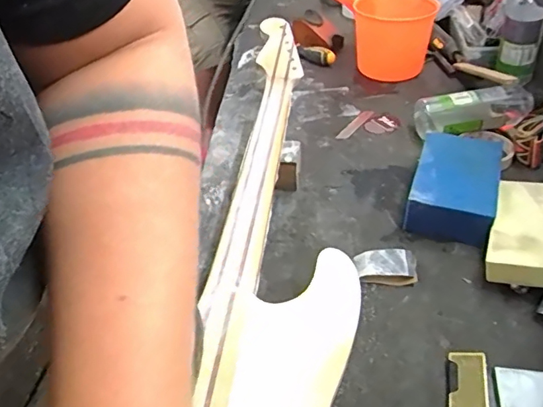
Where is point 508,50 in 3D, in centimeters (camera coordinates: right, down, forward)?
(41.5, -26.8, 87.1)

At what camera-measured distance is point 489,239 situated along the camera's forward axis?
1.904 ft

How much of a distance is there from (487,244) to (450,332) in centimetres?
12.1

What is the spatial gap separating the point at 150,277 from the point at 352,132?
64.9 centimetres

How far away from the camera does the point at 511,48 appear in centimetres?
86.5

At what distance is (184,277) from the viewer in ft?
0.81

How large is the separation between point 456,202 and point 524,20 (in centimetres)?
45.5

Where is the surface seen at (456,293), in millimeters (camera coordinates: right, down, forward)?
(213, 104, 573)

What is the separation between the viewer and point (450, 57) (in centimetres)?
96.3

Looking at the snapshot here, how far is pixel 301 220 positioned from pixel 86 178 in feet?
1.49

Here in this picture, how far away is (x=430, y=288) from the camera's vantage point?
0.58m

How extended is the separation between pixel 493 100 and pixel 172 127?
2.142 feet

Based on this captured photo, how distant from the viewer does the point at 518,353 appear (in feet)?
1.66

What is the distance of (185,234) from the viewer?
258 millimetres

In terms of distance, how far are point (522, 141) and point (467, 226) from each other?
0.21 meters

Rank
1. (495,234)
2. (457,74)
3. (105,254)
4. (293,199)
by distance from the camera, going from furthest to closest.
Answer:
1. (457,74)
2. (293,199)
3. (495,234)
4. (105,254)

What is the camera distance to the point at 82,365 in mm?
212

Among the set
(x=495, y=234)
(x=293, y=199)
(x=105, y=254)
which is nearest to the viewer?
(x=105, y=254)

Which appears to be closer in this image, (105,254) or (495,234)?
(105,254)

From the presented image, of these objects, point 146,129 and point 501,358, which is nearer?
point 146,129

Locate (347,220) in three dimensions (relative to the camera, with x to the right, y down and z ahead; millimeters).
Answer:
(103, 23, 676)

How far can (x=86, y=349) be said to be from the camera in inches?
8.47

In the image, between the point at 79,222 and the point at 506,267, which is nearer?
the point at 79,222
